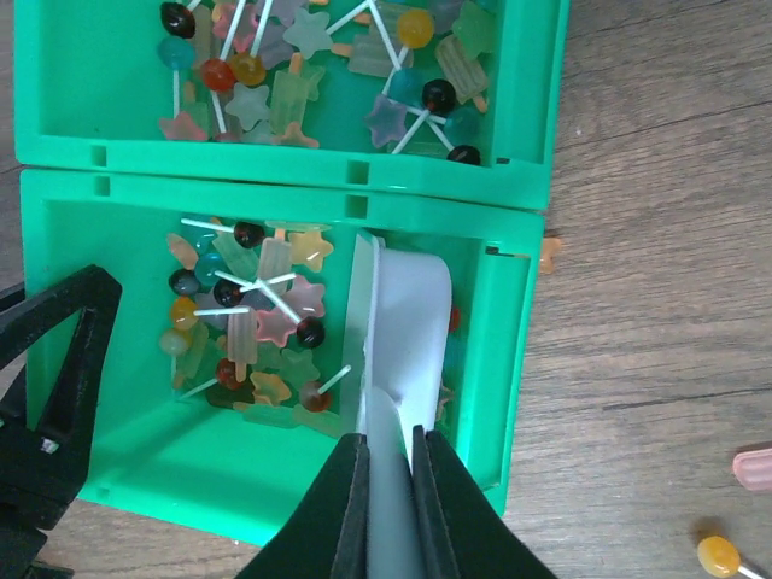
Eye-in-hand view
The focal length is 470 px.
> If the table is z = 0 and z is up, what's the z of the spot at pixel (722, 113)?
Approximately 0.0 centimetres.
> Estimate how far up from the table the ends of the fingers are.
Approximately 11.9 centimetres.
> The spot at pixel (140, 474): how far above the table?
Approximately 5.7 centimetres.
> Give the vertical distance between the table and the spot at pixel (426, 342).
Approximately 8.4 centimetres.
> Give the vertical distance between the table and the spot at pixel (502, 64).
Approximately 4.4 centimetres.
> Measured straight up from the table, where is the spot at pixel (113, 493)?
Approximately 6.6 centimetres.
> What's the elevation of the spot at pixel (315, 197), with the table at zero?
Approximately 7.0 centimetres.
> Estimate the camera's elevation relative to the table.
Approximately 20.8 centimetres.
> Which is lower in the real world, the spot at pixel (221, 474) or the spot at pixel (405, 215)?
The spot at pixel (221, 474).
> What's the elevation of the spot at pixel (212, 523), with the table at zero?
Approximately 6.5 centimetres.
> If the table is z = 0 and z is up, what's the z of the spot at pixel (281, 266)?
Approximately 0.0 centimetres.
